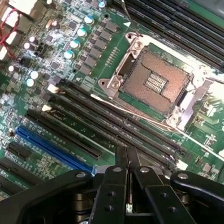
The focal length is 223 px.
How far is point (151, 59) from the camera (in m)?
0.230
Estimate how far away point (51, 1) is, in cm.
22.5
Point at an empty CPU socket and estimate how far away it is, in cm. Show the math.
Position in the image: (155, 78)
Opposite edges: (131, 68), (180, 96)
Span in pixels = sqrt((180 - 131)^2 + (96 - 68)^2) = 56 px
Real span: about 5.8 cm
Depth = focal length * real span / span in pixels = 223 * 5.8 / 56 = 23.1 cm
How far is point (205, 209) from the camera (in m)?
0.093
